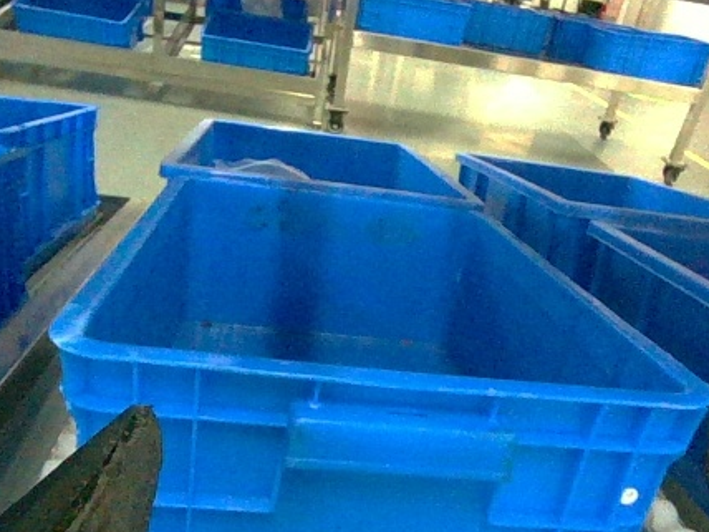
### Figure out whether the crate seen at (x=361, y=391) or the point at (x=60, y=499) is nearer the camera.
point at (x=60, y=499)

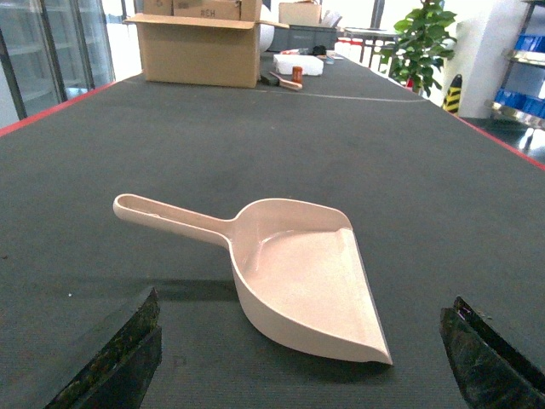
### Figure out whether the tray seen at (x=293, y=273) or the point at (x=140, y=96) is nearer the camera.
tray seen at (x=293, y=273)

